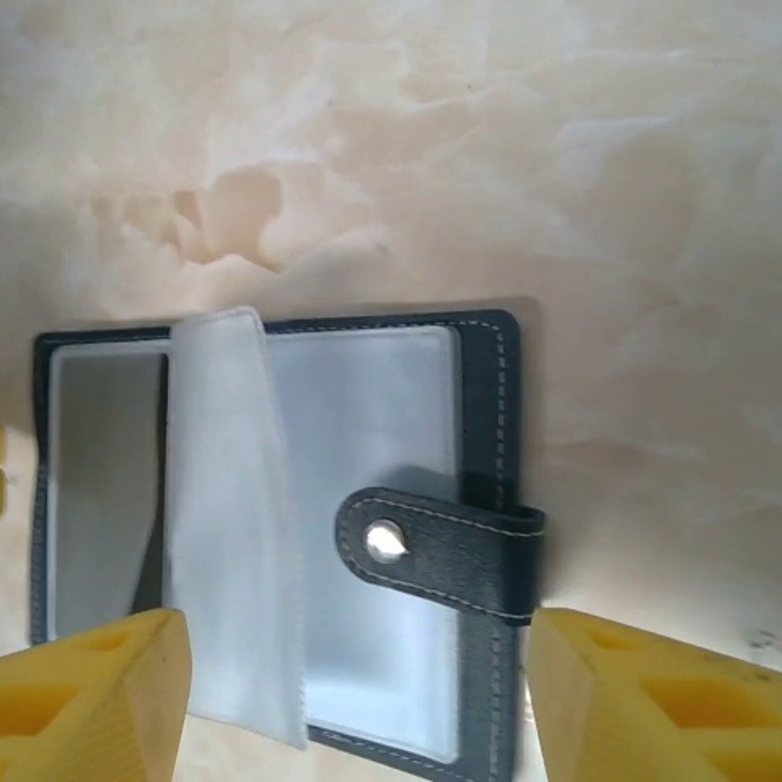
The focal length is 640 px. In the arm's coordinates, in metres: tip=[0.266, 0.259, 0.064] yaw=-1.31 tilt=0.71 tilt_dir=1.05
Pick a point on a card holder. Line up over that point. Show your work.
Card holder: at (375, 525)
Going straight down, the gripper lands at: (467, 575)
Offset right in the picture ≈ -0.020 m
Offset up in the picture ≈ 0.009 m
Picture right, in the arm's axes = (cos(yaw), sin(yaw)) = (cos(-1.31), sin(-1.31)) = (0.258, -0.966)
Picture up, in the arm's axes = (-sin(yaw), cos(yaw)) = (0.966, 0.258)
Move = offset right × picture right + offset up × picture up = -0.020 × (0.258, -0.966) + 0.009 × (0.966, 0.258) = (0.004, 0.022) m
Goal = tip + move = (0.266, 0.259) + (0.004, 0.022) = (0.270, 0.281) m
Length of the move = √(0.004² + 0.022²) = 0.022 m
Lined up before moving (within 0.02 m)? 0.022 ≥ 0.02, so no
